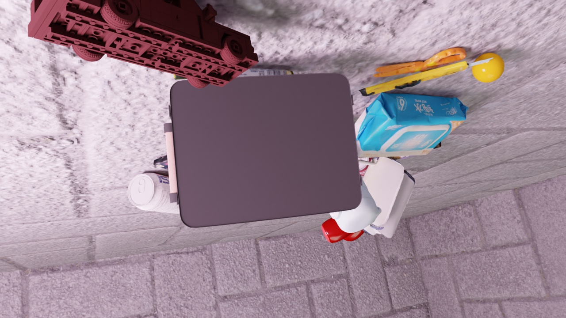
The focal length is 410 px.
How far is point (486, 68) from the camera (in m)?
0.539
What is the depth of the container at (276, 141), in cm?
51.3
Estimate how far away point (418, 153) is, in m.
0.940
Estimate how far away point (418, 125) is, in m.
0.659
